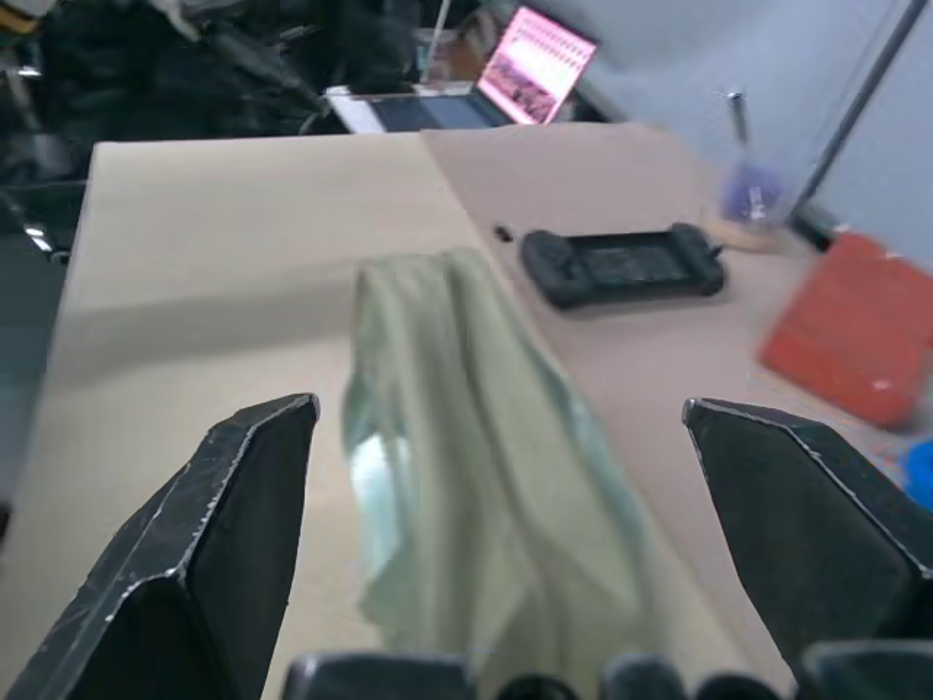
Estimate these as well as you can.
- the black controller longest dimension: 20 centimeters
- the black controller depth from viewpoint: 54 centimeters
